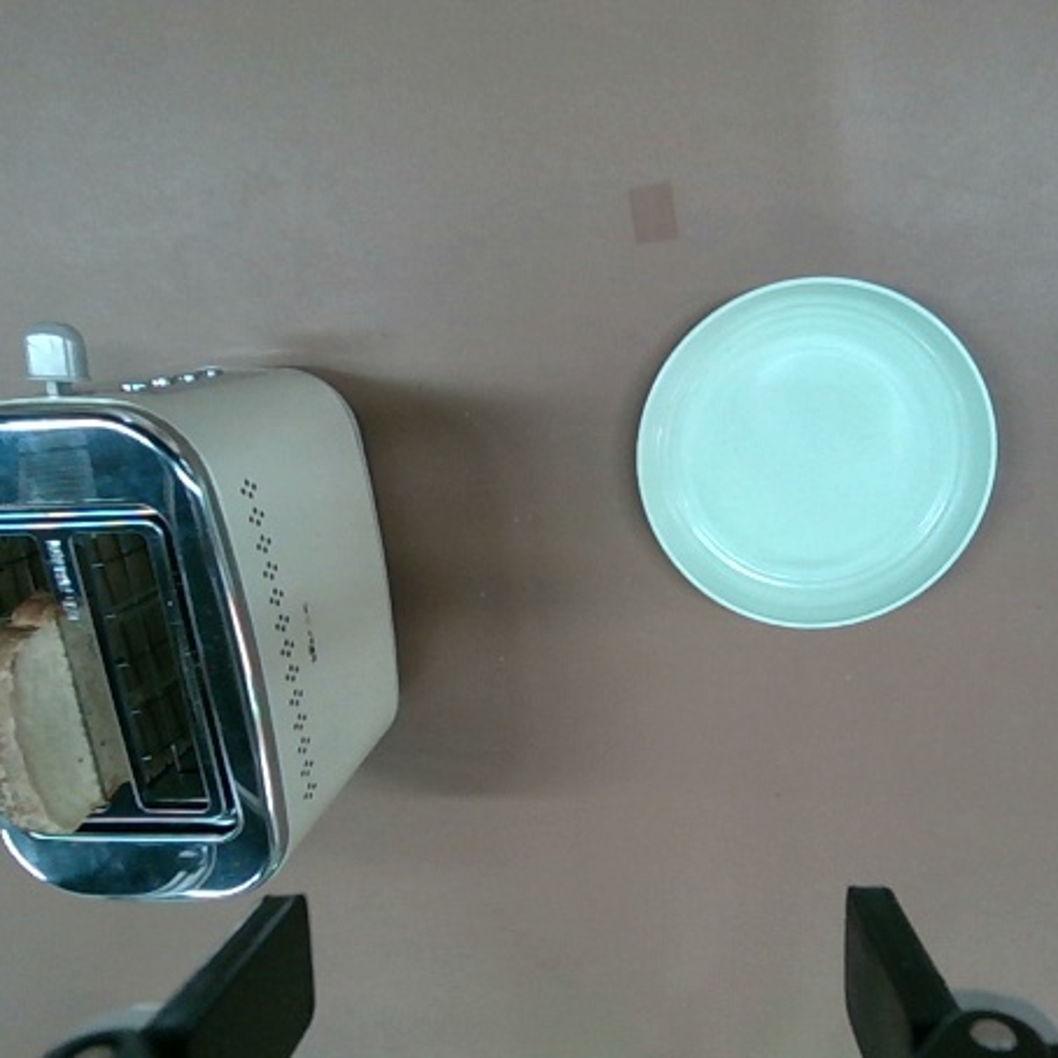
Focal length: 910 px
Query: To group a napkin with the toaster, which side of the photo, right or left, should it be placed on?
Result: Left
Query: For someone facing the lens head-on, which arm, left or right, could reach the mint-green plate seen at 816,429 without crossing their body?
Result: Left
